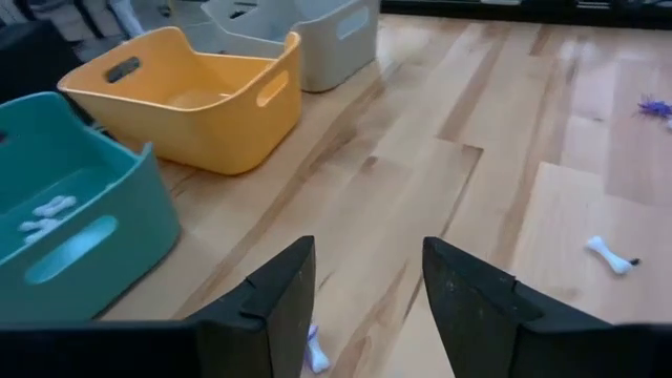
In standard image coordinates, where y grows downward, which of the small white bone at column 622, row 266 or the small purple spider at column 654, row 108 has the larger y value? the small white bone
Relative to the small purple spider at column 654, row 108, is a leftward gripper move in the camera view a move toward or away from it? away from
If a photographer sorted just the small white bone at column 622, row 266 and the small purple spider at column 654, row 108 into near and far layers, would the small purple spider at column 654, row 108 go in the foreground or the background? the background
